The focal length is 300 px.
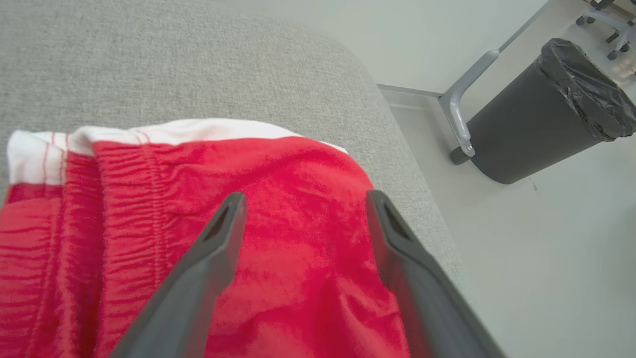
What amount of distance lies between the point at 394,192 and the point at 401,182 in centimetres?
1.5

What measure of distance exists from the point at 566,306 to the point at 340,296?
94.9 cm

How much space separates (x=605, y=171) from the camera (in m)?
1.332

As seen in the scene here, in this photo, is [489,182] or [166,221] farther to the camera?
[489,182]

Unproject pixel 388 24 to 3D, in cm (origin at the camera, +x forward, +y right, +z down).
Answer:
(66.1, 15.1, -33.4)

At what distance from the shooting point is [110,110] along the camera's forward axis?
15.3cm

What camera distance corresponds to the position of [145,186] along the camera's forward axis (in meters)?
0.109

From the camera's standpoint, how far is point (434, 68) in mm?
832

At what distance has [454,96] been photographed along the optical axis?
0.906m

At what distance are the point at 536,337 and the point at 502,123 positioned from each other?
0.524 m

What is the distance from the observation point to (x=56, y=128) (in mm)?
135

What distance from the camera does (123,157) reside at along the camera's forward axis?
0.109 meters

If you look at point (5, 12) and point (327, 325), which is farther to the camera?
point (5, 12)

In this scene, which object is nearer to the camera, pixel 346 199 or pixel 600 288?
pixel 346 199

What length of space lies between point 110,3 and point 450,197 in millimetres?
835

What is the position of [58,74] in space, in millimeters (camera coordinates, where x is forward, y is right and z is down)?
(150, -143, -57)

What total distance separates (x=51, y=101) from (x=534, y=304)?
94.1cm

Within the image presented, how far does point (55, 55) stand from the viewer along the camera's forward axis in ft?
0.510

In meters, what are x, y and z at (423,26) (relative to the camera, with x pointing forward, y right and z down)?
(0.689, 0.237, -0.344)

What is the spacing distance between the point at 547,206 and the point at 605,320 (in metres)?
0.345

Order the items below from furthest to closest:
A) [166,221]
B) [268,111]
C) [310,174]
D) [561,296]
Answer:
[561,296]
[268,111]
[310,174]
[166,221]

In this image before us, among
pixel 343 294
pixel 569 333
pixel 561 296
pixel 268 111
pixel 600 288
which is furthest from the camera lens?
pixel 600 288

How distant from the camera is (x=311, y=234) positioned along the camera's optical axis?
0.141 metres
